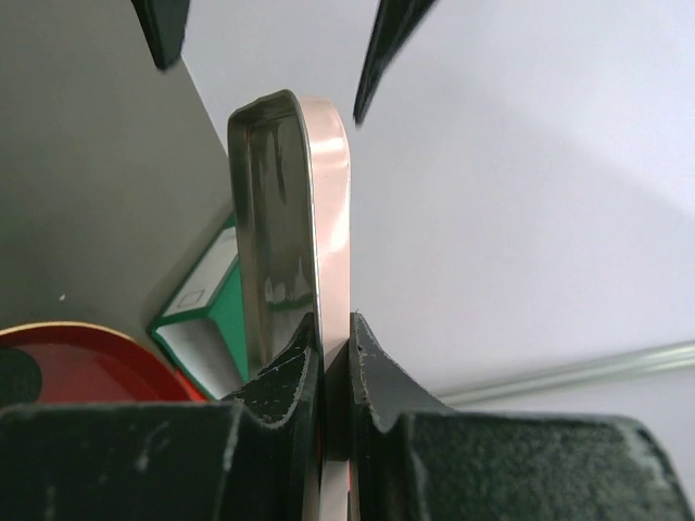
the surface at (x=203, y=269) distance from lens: 48.1 cm
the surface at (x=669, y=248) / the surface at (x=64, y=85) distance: 83.4 cm
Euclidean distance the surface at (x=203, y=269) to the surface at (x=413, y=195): 35.3 cm
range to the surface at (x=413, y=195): 67.9 cm
